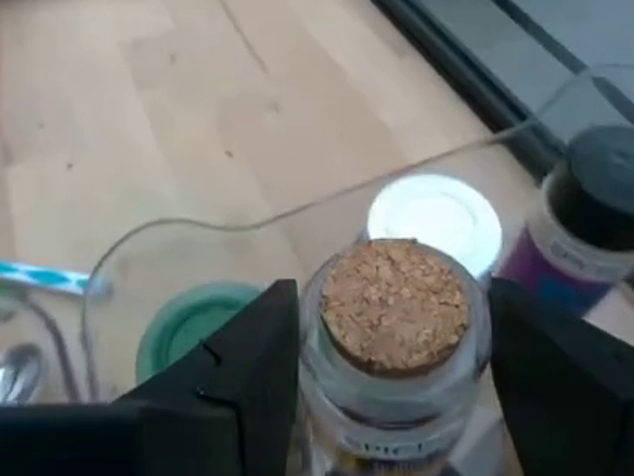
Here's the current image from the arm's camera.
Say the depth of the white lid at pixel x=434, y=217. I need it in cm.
17.7 cm
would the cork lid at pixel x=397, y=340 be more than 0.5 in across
yes
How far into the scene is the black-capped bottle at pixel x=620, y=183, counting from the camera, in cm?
17.9 cm
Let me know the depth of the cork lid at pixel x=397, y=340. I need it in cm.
9.5 cm
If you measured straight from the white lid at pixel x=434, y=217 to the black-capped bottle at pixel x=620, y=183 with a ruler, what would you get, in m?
0.067 m
